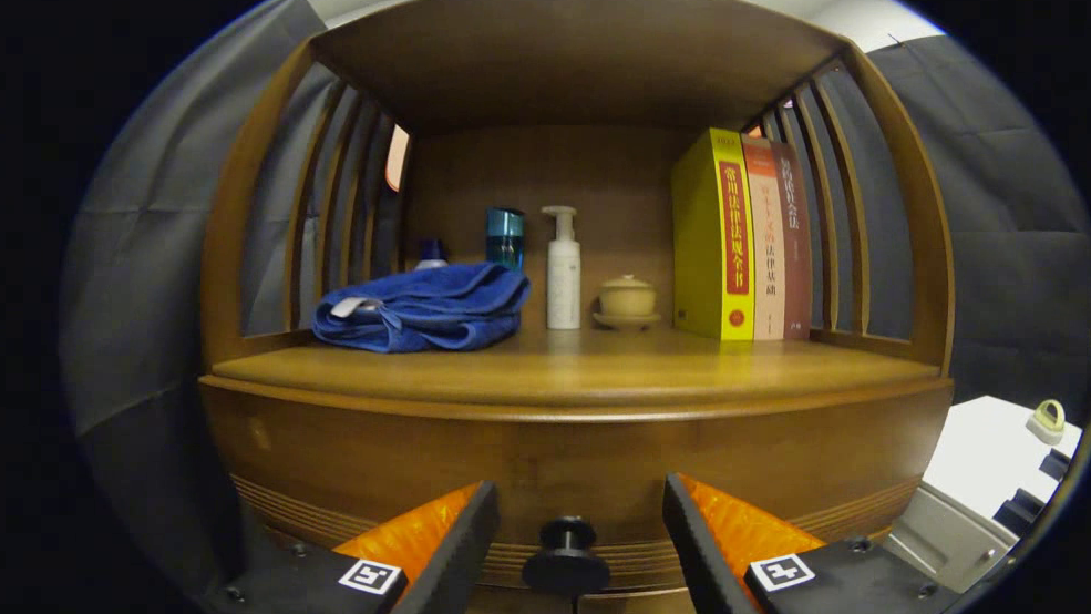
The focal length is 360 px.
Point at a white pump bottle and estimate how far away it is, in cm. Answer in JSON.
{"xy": [565, 253], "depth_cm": 46.7}
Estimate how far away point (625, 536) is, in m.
0.171
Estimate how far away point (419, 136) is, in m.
0.485
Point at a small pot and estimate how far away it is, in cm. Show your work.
Pixel: (629, 294)
Opposite edges: (599, 295), (655, 295)
Size in the image = 655 - 599 = 56 px
Physical size ≈ 6.9 cm
Distance = focal length × physical size / size in the image = 360 × 6.9 / 56 = 44.4 cm
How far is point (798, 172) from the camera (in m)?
0.333
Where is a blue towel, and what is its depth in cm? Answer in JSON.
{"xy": [432, 308], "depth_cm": 27.1}
